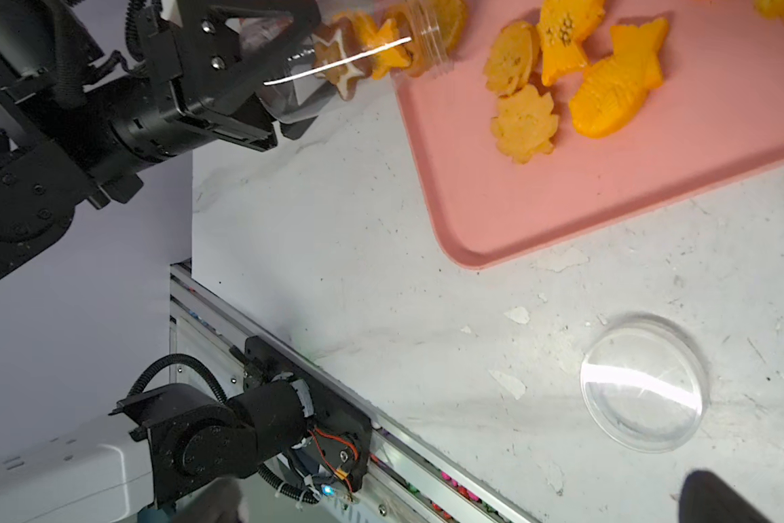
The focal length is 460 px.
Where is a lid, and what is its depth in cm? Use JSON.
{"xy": [640, 371], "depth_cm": 26.1}
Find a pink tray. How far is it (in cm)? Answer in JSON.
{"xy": [731, 100], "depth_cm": 21.9}
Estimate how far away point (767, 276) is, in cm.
22.0
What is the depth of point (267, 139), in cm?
34.7
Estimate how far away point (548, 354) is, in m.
0.295
